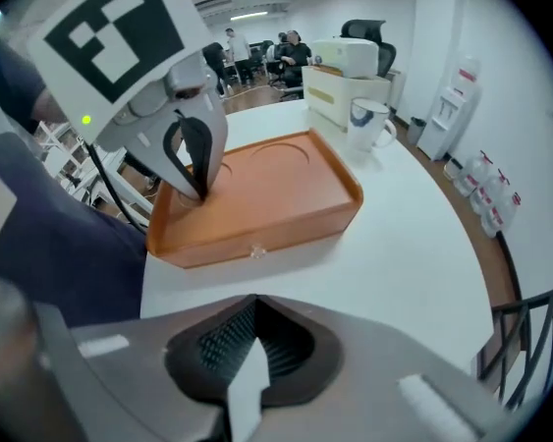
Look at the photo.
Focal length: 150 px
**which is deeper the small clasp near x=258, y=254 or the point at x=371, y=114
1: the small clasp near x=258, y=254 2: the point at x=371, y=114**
2

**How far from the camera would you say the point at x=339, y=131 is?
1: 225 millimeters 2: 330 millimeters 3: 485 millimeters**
2

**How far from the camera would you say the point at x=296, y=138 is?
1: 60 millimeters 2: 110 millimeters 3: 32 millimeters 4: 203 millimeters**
4

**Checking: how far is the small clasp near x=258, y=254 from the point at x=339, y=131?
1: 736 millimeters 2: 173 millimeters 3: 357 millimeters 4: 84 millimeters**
3

